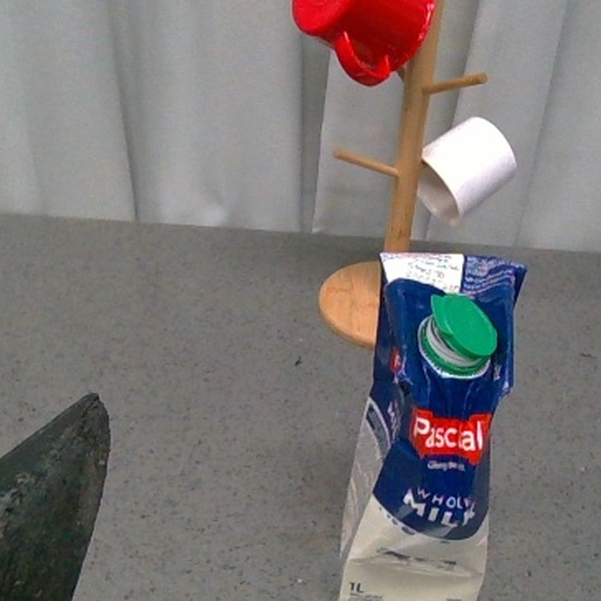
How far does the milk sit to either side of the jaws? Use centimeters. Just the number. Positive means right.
+3.6
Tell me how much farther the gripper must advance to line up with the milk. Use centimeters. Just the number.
12.2
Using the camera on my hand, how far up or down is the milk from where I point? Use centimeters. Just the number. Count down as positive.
+11.7
